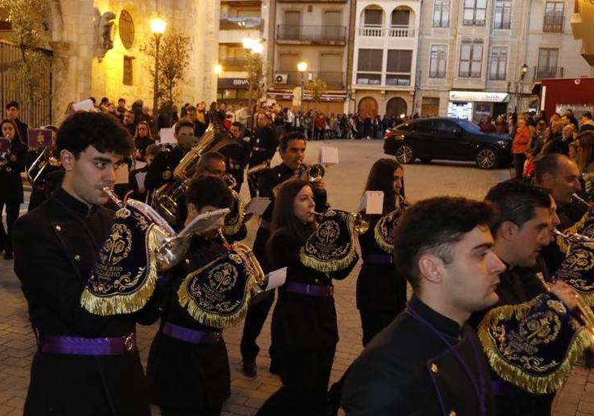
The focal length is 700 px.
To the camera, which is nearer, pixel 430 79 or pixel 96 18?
pixel 96 18

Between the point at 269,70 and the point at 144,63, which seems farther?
the point at 269,70

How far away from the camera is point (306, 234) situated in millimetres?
4663

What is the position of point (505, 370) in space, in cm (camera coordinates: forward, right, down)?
(283, 83, 65)

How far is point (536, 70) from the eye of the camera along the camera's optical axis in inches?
2133

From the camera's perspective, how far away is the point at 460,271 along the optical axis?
88.0 inches

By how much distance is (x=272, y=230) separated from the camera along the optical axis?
4.83m

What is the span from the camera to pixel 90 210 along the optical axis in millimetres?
2834

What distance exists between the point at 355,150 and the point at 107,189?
96.5 feet

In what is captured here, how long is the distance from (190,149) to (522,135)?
1415 centimetres

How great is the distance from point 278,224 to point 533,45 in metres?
53.6

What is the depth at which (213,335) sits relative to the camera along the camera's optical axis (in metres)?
3.68

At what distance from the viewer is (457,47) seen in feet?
179

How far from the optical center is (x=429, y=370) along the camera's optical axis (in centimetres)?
206

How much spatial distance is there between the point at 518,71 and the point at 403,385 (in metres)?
55.4

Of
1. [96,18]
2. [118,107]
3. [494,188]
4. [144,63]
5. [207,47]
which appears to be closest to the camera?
[494,188]

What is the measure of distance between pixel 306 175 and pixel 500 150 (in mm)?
19272

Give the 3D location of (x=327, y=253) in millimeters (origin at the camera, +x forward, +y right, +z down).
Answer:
(4527, 193, 293)

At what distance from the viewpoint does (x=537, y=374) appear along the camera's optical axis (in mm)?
2777

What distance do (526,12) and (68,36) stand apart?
40691 mm

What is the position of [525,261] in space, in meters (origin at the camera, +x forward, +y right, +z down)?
(3.33, 1.06, 0.25)

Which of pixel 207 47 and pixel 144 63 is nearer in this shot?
pixel 144 63

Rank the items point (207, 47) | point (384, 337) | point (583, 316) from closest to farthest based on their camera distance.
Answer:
point (384, 337), point (583, 316), point (207, 47)
